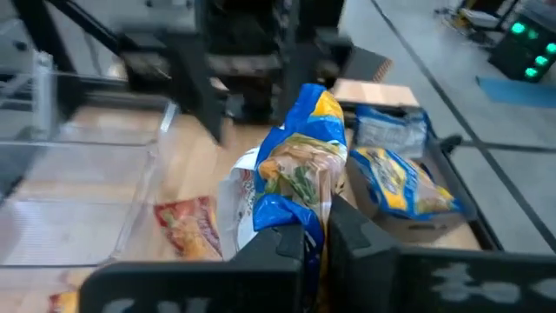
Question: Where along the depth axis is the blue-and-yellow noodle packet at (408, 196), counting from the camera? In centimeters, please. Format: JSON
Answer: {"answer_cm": 36.9}

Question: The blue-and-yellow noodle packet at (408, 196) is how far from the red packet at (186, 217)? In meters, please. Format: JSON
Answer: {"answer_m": 0.294}

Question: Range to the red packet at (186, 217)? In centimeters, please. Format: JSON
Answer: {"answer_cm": 37.1}

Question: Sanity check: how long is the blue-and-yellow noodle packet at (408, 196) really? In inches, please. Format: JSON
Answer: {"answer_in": 5.6}

